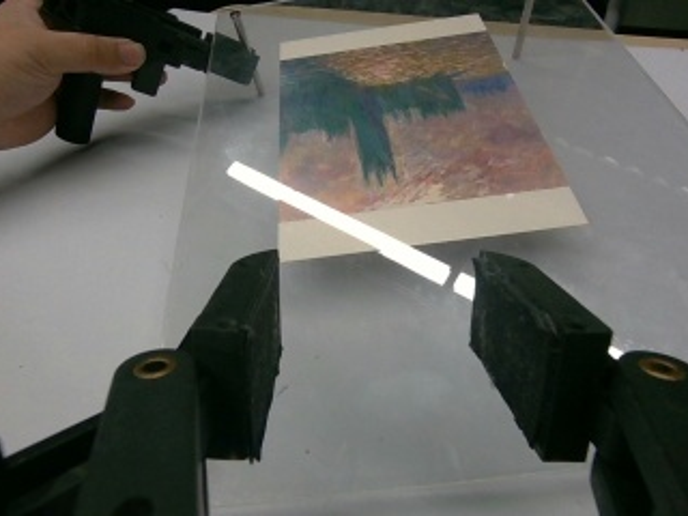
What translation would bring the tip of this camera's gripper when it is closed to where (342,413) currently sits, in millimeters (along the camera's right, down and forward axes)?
(-8, 51, 60)

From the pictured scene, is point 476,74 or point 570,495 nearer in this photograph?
point 570,495

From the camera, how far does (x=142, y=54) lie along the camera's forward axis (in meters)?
0.30

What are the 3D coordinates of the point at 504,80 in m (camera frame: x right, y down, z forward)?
(0.087, -0.097, 0.256)

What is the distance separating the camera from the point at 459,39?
0.934 ft

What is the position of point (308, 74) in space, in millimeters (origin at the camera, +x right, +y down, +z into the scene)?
(-21, -110, 280)

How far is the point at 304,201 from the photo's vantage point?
0.710 feet

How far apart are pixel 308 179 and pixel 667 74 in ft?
0.96

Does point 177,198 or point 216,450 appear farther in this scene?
point 177,198

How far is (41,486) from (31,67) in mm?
298

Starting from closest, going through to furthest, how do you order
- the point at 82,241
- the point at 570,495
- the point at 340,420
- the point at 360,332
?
the point at 570,495 < the point at 340,420 < the point at 360,332 < the point at 82,241

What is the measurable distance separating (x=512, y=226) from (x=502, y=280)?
0.11 meters

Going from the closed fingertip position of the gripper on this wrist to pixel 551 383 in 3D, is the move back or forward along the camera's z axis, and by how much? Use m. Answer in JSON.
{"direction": "back", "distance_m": 0.037}

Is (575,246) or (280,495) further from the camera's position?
(575,246)

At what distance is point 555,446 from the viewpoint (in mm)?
78

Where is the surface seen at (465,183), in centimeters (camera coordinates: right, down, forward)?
(5.5, -3.4, 21.2)

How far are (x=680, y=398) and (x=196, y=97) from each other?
0.42 metres

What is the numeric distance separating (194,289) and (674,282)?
0.22 metres

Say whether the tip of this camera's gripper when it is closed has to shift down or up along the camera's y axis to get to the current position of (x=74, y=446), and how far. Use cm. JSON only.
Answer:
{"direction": "down", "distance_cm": 2.1}

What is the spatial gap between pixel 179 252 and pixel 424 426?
6.21 inches

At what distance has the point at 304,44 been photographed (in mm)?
301

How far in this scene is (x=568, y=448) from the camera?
78 mm

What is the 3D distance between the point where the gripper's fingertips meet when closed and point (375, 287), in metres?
0.11

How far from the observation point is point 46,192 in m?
0.32

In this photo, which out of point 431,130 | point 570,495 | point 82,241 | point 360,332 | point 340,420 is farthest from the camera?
point 82,241

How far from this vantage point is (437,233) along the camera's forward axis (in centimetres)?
19.7

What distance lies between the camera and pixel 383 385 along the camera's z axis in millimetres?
180
